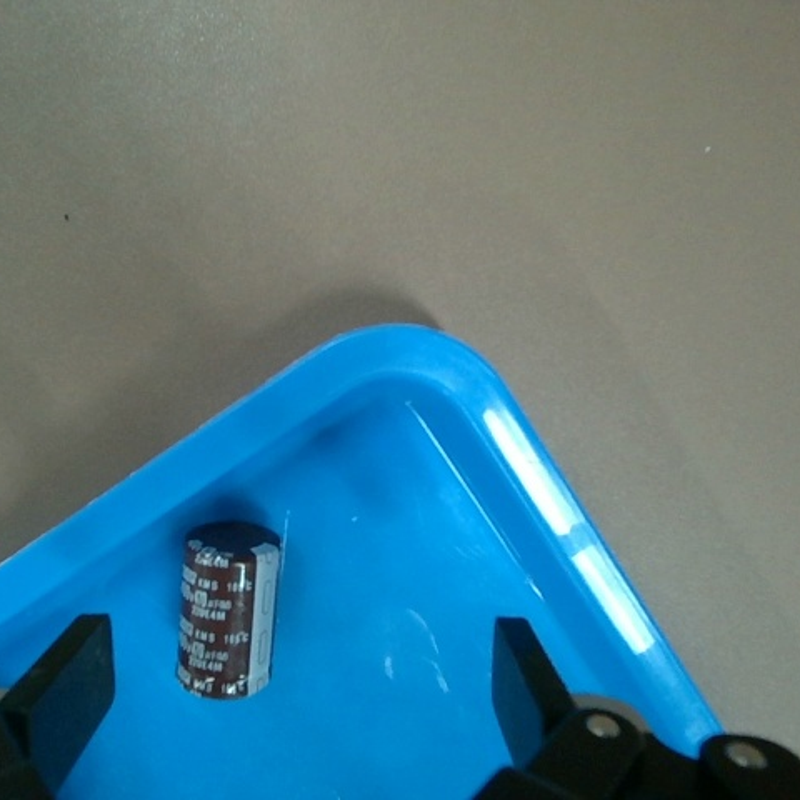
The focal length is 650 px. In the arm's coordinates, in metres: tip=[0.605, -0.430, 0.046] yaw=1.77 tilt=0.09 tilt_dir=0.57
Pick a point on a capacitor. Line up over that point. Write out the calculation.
Capacitor: at (229, 557)
Spot straight below the gripper: (307, 570)
Error right in the picture ~ -0.021 m
Error up in the picture ~ 0.017 m
Picture right, in the arm's axes = (cos(yaw), sin(yaw)) = (cos(1.77), sin(1.77)) = (-0.198, 0.980)
Picture up, in the arm's axes = (-sin(yaw), cos(yaw)) = (-0.980, -0.198)
Move = error right * picture right + error up * picture up = -0.021 * (-0.198, 0.980) + 0.017 * (-0.980, -0.198) = (-0.013, -0.024) m
Target = tip + move = (0.605, -0.430) + (-0.013, -0.024) = (0.592, -0.454) m
Length of the move = sqrt((-0.013)**2 + (-0.024)**2) = 0.027 m
Already lined up (within 0.02 m)? 0.027 >= 0.02, so no
